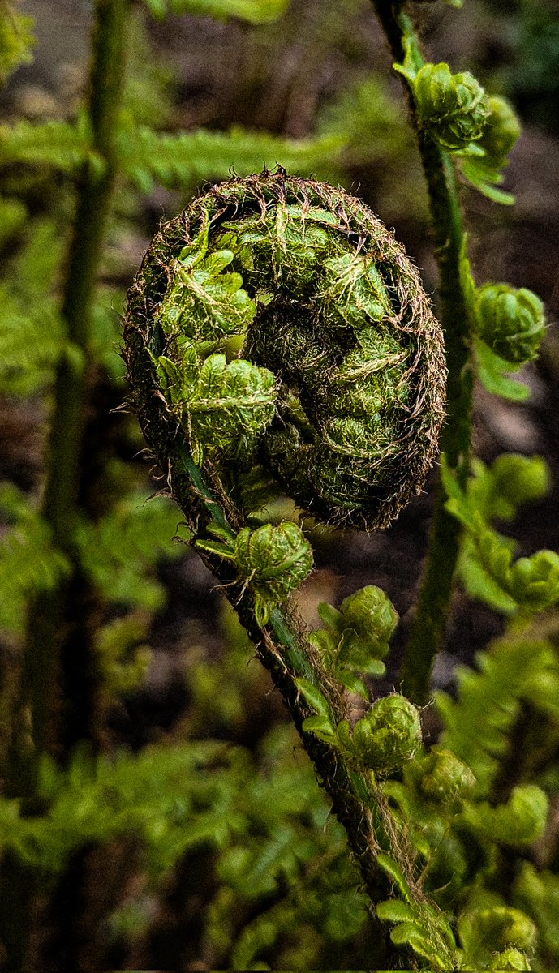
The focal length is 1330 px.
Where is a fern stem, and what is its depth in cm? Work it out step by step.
Location: (285, 672)
Edges: (180, 447), (390, 953)
Size in pixels = sqrt((390 - 180)^2 + (953 - 447)^2) = 548 px
Actual size ≈ 6.2 cm
Distance from the camera = focal length * actual size / size in pixels = 1330 * 6.2 / 548 = 15.0 cm
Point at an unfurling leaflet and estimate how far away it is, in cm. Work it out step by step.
Location: (288, 349)
Edges: (189, 208), (402, 503)
Size in pixels = sqrt((402 - 189)^2 + (503 - 208)^2) = 364 px
Actual size ≈ 3.9 cm
Distance from the camera = focal length * actual size / size in pixels = 1330 * 3.9 / 364 = 14.2 cm
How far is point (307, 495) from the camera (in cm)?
14.9
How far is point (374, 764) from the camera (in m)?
0.150
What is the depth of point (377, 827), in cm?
15.3
